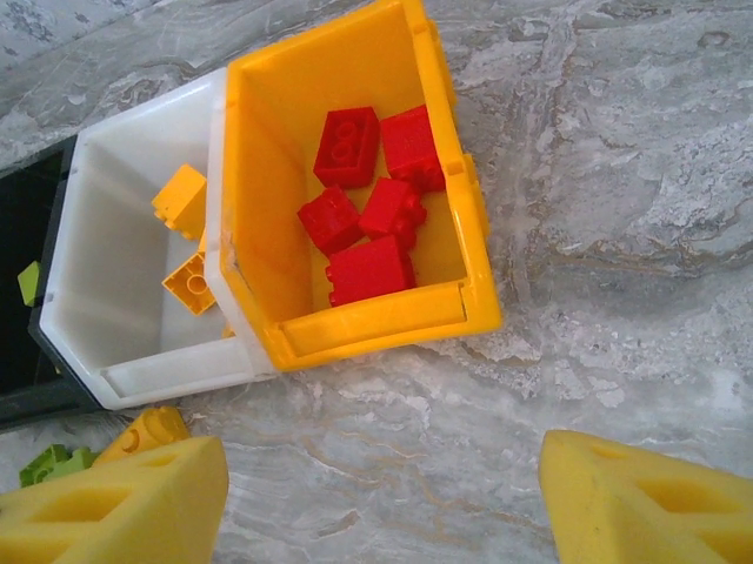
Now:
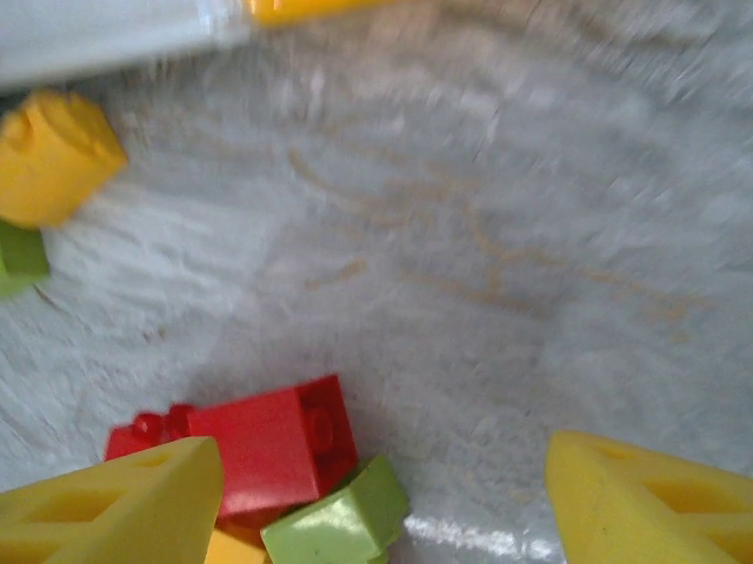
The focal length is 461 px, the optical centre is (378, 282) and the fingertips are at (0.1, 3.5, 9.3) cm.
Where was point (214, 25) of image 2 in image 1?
[255, 374]
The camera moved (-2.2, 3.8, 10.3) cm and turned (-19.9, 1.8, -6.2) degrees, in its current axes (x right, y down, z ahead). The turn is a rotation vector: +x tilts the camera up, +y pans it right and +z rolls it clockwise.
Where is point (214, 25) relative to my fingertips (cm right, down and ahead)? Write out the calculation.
Same point in image 1: (255, 374)
Lens distortion: small
Corrected for the turn = (255, 374) rotated by (19.9, -1.8, 6.2) degrees = (239, 198)
Disparity in y = 198 - 25 = 173 px
Pixels from centre = 198 - 282 = -84 px
Depth = (focal length · move down - pixels from centre · move ahead) / disparity = (461 · 3.8 - (-84) · 10.3) / 173 = (1751.8 - (-865.2)) / 173 = 2617 / 173 = 15.1 cm
Right of the camera = (x - centre x) · depth / focal length = (214 - 378) · 15.1 / 461 = -5.4 cm
Down from the camera = (y - centre y) · depth / focal length = (25 - 282) · 15.1 / 461 = -8.4 cm
From the fingertips = (right, down, depth) - fingertips = (-5.4, -8.4, 15.1) - (0.1, 3.5, 9.3) = (-5.5, -11.9, 5.8) cm
Between the fingers? no
